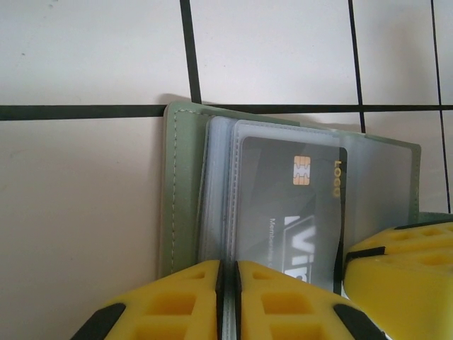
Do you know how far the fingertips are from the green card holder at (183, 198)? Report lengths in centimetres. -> approx. 3 cm
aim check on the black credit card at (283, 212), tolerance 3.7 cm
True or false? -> true
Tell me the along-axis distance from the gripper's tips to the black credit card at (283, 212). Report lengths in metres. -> approx. 0.02 m
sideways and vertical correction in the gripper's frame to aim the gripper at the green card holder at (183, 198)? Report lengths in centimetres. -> 2 cm to the left, 2 cm up
